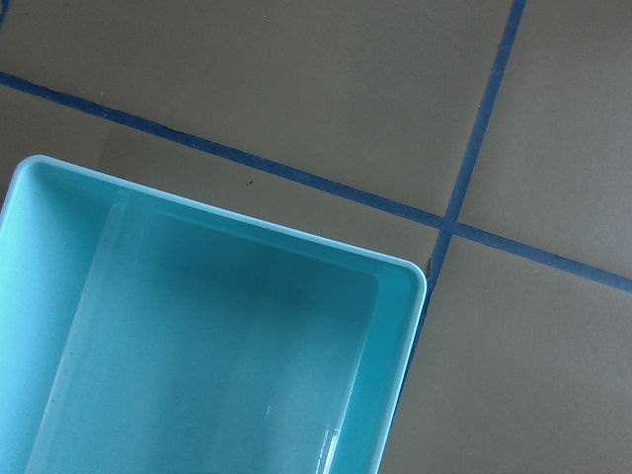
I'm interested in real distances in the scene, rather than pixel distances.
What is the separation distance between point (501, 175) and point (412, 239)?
0.294ft

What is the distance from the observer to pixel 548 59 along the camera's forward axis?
0.38m

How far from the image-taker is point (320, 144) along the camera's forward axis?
0.37 metres

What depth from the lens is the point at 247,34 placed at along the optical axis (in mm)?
380

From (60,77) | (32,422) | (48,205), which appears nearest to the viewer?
(48,205)

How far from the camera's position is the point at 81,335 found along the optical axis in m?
0.36

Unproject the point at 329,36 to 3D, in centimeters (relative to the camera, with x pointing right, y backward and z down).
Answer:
(1.0, -38.0, -16.6)

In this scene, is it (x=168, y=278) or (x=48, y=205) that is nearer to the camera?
(x=48, y=205)

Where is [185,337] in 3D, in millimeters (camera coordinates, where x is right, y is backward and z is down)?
(-103, -356, 79)

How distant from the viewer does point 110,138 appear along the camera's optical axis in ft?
1.22

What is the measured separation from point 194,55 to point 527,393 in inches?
15.05

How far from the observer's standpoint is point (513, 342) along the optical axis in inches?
14.17

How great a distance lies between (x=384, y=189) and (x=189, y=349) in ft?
0.65

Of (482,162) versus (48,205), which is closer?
(48,205)

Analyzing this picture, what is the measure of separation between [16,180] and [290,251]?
187 millimetres

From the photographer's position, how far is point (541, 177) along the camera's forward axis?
37.0 cm

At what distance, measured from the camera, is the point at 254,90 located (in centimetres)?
37.6

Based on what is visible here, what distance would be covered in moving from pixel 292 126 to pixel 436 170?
12.3 centimetres

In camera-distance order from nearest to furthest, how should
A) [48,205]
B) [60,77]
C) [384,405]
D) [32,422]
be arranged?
[384,405]
[48,205]
[32,422]
[60,77]

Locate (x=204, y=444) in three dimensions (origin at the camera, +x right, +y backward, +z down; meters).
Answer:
(-0.086, -0.348, 0.160)

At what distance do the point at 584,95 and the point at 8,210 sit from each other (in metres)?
0.43

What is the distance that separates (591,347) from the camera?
0.36 meters
